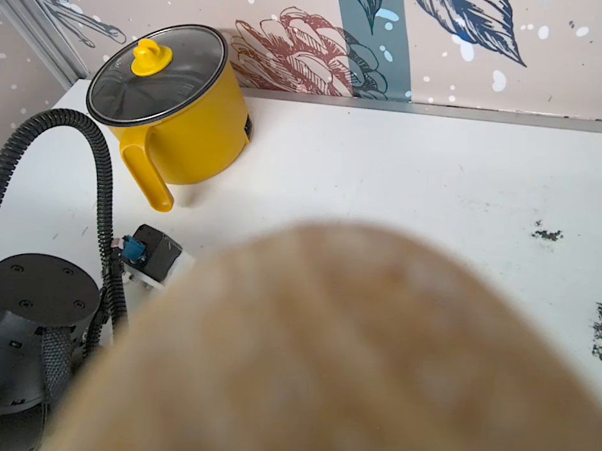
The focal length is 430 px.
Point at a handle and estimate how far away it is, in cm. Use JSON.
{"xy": [135, 149], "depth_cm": 45.6}
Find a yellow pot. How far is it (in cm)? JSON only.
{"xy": [165, 96], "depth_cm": 47.8}
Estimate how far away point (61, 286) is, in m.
0.253
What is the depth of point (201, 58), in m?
0.513
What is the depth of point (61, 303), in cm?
24.2
